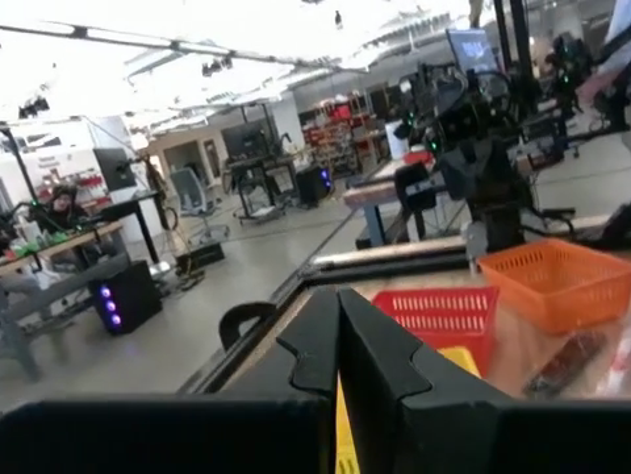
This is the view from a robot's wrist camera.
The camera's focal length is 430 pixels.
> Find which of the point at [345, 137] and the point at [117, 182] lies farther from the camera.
the point at [345, 137]
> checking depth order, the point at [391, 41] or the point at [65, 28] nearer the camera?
the point at [65, 28]
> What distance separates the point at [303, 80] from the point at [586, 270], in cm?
493 centimetres
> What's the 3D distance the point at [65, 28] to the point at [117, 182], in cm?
145 centimetres
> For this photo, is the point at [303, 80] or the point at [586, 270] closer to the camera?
the point at [586, 270]
